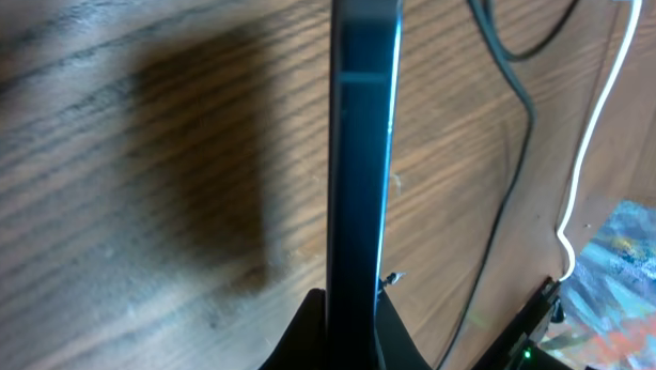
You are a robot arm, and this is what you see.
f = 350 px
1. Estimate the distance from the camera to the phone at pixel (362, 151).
The camera is separated from the phone at pixel (362, 151) by 2.2 inches.
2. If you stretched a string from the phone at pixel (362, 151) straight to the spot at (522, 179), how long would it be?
From the phone at pixel (362, 151) to the spot at (522, 179) it is 13.5 inches.
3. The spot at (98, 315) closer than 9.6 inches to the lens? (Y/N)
Y.
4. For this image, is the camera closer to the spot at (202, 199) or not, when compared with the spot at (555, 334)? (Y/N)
Y.
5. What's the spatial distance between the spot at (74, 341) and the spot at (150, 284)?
As the crow flies, the spot at (74, 341) to the spot at (150, 284) is 1.2 inches.
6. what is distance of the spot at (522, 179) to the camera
The camera sees the spot at (522, 179) at a depth of 13.5 inches.
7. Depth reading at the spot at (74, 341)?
The picture puts the spot at (74, 341) at a depth of 4.9 inches.
